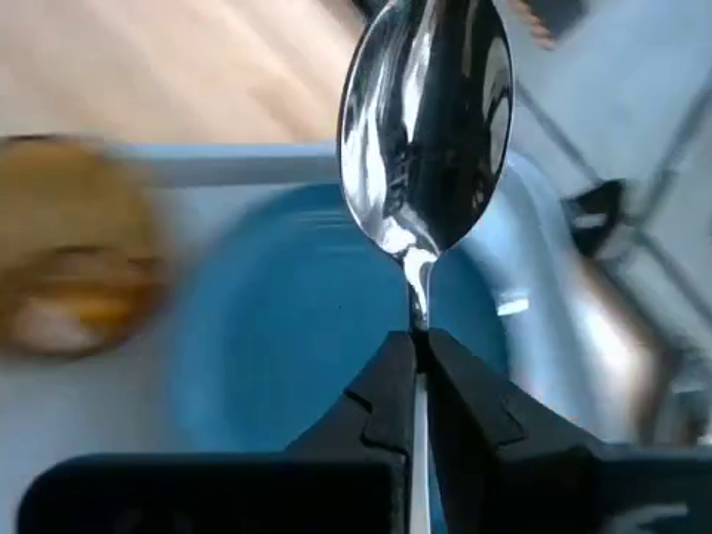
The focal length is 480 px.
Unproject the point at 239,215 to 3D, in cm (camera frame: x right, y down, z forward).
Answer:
(-8.0, -3.5, 33.7)

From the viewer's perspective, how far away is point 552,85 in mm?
1946

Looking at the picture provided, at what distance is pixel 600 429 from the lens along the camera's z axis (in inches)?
15.87

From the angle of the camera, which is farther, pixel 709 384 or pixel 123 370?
pixel 709 384

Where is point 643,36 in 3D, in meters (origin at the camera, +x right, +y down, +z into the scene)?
(1.448, -1.164, 2.358)

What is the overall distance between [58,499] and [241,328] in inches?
11.21

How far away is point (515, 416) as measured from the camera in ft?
0.216

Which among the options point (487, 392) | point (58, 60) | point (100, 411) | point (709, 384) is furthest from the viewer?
point (709, 384)

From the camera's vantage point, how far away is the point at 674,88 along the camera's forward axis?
7.721 feet

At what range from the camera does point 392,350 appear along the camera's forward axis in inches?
3.64

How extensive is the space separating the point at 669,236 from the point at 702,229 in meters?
0.272

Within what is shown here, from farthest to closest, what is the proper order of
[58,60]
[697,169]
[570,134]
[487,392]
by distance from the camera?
[697,169] → [570,134] → [58,60] → [487,392]

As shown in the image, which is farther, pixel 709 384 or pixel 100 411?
pixel 709 384

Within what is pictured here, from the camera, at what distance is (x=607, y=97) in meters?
2.089

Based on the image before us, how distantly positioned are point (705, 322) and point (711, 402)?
1.858 meters

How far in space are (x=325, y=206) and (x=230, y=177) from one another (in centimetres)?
6.8

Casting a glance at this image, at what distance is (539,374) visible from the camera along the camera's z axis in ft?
1.335

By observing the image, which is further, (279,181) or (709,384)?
(709,384)

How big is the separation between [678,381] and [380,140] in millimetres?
494

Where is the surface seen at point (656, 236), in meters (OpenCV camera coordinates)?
(1.267, -0.128, 1.974)

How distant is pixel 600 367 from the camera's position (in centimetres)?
41.5

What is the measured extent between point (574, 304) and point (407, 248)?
367 mm

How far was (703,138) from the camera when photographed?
7.682ft
